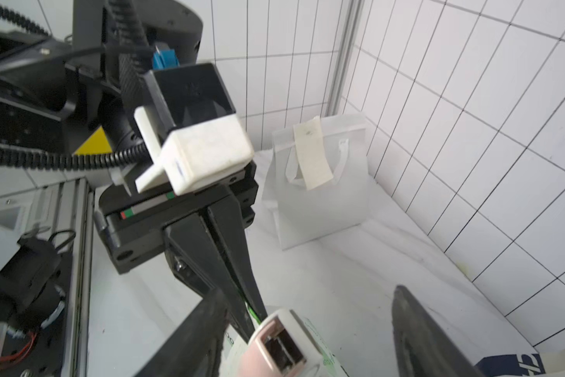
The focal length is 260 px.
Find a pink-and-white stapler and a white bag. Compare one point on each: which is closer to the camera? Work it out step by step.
Pink-and-white stapler: pixel (279, 353), depth ≈ 12.3 cm
White bag: pixel (318, 203), depth ≈ 57.7 cm
Compare the depths: 12.3 < 57.7
Closer: pink-and-white stapler
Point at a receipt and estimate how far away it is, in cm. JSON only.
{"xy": [312, 153], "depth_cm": 54.4}
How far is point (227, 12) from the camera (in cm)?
60.3
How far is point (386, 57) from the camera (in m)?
0.712
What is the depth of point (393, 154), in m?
0.745
